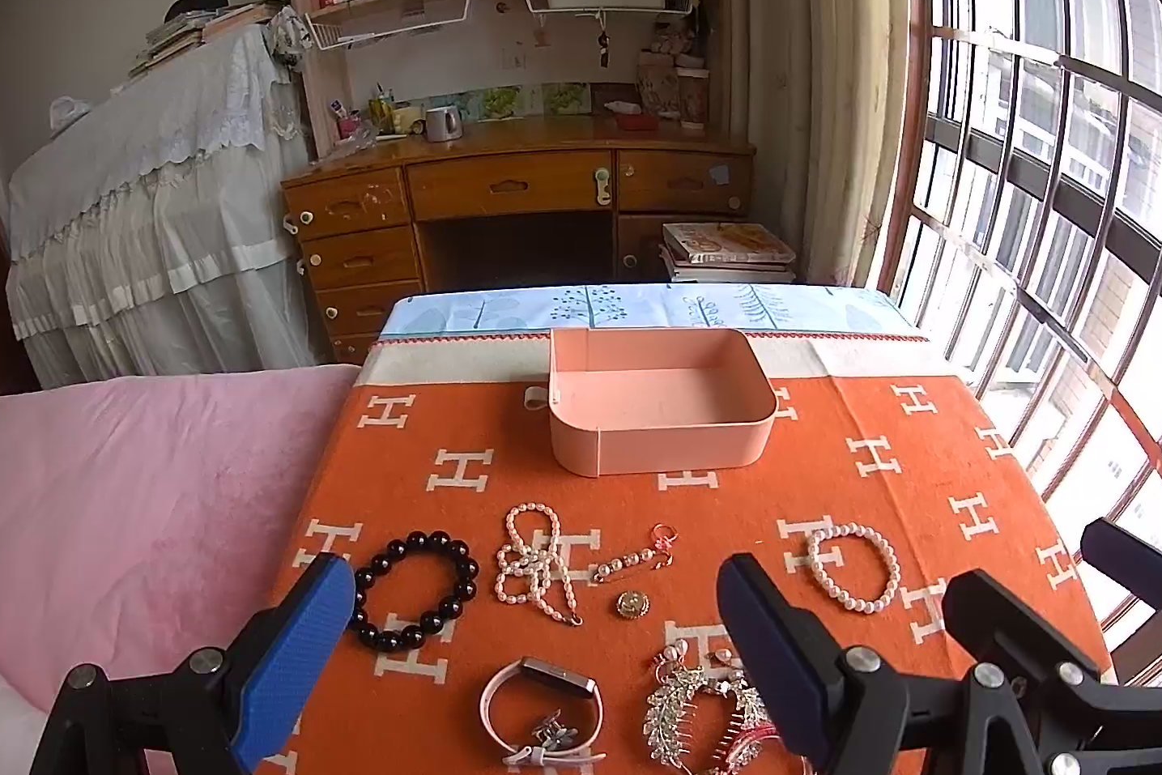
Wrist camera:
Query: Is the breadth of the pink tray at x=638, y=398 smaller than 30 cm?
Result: yes
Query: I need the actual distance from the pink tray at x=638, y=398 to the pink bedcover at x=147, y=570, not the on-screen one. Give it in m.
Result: 0.611 m
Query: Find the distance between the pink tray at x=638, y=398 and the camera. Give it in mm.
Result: 430 mm
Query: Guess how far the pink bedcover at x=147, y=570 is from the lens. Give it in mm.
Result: 454 mm
